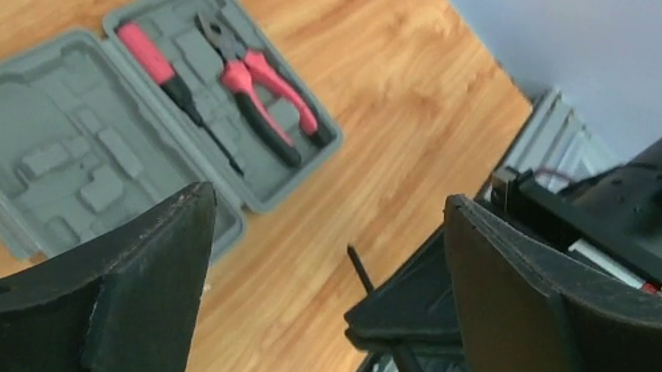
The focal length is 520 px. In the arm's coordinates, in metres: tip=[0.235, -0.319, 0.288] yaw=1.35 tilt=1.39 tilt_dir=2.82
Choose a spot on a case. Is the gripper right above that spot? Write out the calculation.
Case: pixel (72, 135)
Where the gripper would land: (133, 318)
Gap right in the image ≈ -0.069 m
Gap up in the image ≈ 0.119 m
Image right, in the arm's axes = (cos(yaw), sin(yaw)) = (cos(1.35), sin(1.35)) = (0.219, 0.976)
Image up, in the arm's axes = (-sin(yaw), cos(yaw)) = (-0.976, 0.219)
Move = gap right × image right + gap up × image up = -0.069 × (0.219, 0.976) + 0.119 × (-0.976, 0.219) = (-0.131, -0.041) m
Goal = tip + move = (0.235, -0.319) + (-0.131, -0.041) = (0.104, -0.360) m
Distance to move = √((-0.131)² + (-0.041)²) = 0.137 m
Lined up (within 0.02 m)? 0.137 ≥ 0.02, so no
